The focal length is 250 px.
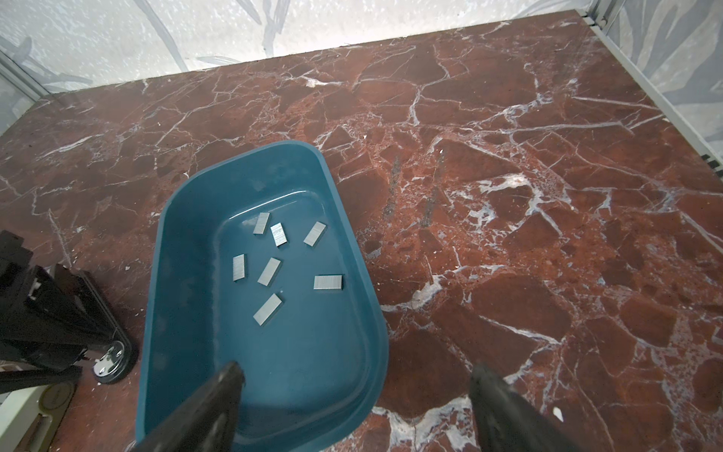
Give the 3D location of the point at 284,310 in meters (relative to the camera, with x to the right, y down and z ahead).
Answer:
(-0.064, 0.073, 0.241)

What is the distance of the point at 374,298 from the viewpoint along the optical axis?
0.169 m

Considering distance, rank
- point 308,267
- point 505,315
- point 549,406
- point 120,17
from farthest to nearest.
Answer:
1. point 120,17
2. point 308,267
3. point 505,315
4. point 549,406

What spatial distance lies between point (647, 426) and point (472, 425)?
4.38 inches

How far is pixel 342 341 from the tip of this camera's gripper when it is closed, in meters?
0.130

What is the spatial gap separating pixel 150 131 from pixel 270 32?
0.287 metres

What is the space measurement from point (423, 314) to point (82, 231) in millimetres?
452

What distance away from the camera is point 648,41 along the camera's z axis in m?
0.381

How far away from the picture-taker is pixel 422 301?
0.749 feet

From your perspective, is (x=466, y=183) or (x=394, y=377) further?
(x=466, y=183)

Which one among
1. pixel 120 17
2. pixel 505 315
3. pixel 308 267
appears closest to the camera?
pixel 505 315

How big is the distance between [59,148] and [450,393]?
714 millimetres

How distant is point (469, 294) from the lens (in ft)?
0.741

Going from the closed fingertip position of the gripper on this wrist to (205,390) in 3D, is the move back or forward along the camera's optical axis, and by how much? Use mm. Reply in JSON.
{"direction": "back", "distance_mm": 17}

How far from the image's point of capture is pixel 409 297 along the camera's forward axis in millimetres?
232

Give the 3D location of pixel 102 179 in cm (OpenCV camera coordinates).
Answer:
(-39.0, -7.0, 39.7)

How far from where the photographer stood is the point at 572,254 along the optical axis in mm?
229

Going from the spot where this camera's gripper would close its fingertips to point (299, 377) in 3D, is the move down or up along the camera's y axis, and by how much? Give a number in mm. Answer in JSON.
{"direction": "down", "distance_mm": 66}

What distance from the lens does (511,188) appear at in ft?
0.892

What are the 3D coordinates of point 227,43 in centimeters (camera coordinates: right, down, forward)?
(-25.7, -35.5, 52.5)

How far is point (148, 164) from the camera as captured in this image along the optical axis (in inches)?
15.67

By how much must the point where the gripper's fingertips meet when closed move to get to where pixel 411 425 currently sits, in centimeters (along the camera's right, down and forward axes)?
(4.5, 8.6, 9.2)

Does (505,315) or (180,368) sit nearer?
(180,368)

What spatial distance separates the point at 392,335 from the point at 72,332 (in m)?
0.253

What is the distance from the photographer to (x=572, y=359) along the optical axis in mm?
192

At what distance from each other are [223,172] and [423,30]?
460mm
